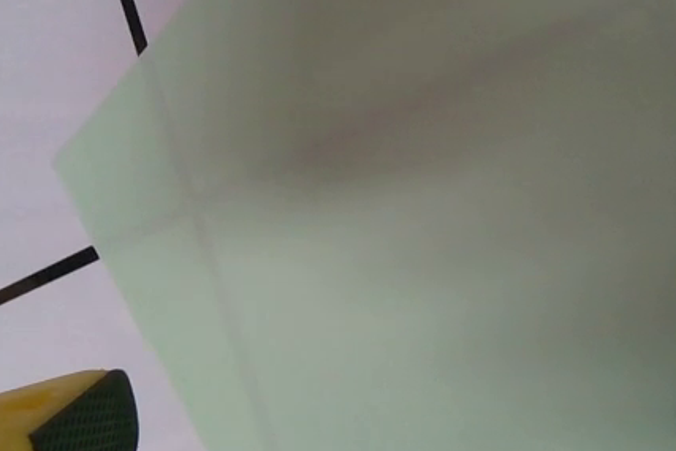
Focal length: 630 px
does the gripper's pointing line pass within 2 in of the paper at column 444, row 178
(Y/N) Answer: Y
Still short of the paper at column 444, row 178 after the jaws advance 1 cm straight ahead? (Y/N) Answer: Y
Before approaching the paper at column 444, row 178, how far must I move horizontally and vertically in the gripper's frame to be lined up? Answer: right 0.2 in; up 0.9 in
